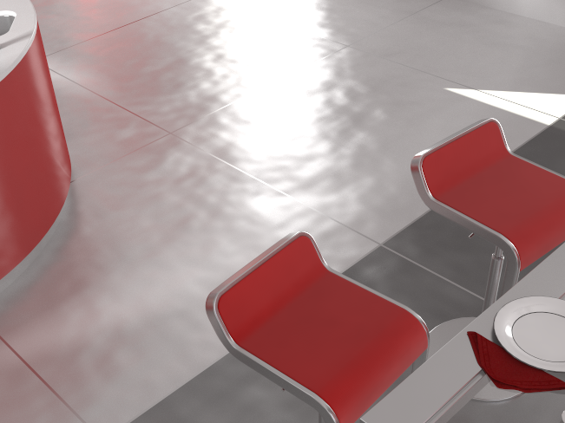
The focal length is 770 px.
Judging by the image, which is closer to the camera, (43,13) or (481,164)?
(481,164)

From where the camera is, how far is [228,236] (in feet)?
11.6

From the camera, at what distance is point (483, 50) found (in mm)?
5021

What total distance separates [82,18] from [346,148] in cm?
273

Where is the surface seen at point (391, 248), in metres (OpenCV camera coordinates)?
(0.48, 0.16, 3.42)

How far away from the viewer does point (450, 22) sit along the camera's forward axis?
5.41m

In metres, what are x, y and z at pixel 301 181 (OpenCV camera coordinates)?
(0.09, -0.15, 3.88)

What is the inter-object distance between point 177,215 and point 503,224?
1.79 metres

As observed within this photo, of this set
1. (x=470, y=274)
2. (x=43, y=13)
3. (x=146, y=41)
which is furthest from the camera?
(x=43, y=13)

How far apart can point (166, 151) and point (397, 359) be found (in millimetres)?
2509

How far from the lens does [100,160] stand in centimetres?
411

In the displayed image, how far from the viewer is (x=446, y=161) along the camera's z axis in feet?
8.14

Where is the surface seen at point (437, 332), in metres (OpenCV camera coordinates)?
(0.59, 0.46, 2.97)

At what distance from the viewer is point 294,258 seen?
2.10 meters

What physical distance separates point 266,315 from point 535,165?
110cm

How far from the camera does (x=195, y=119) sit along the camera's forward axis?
444 cm

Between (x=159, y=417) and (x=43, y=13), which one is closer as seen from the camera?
(x=159, y=417)

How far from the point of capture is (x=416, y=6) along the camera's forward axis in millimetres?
5667

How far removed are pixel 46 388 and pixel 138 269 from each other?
733mm

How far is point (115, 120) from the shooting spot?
4.47 meters

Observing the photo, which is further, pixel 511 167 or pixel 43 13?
pixel 43 13

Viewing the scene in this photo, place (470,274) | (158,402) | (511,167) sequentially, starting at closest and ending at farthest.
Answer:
(511,167) < (158,402) < (470,274)

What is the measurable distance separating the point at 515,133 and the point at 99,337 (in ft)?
8.03
